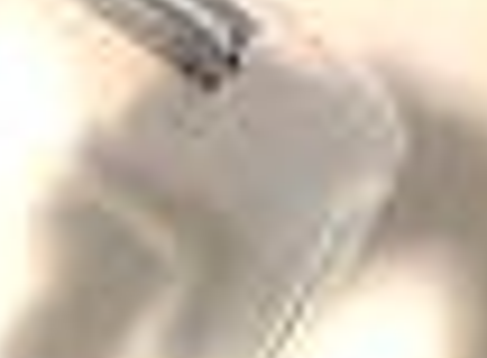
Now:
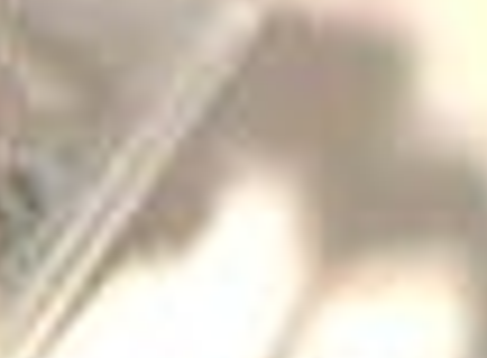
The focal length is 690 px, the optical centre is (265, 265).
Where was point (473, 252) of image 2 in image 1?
out of view
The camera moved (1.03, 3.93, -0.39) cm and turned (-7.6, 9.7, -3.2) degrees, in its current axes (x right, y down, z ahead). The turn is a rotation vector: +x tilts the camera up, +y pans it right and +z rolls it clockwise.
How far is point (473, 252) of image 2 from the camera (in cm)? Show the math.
In image 1: out of view, so can't triangulate
Depth ≈ 55.3 cm
